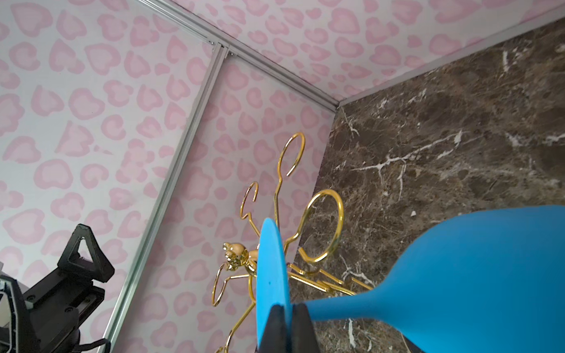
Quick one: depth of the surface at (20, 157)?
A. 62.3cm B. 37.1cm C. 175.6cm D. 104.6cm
A
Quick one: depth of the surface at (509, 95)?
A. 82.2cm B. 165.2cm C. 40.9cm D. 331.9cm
C
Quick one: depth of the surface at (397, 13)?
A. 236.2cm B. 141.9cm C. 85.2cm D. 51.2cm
D
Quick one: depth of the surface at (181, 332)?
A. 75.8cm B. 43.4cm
A
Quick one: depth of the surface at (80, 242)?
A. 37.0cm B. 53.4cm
A
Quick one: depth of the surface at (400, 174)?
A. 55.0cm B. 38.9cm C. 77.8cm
A
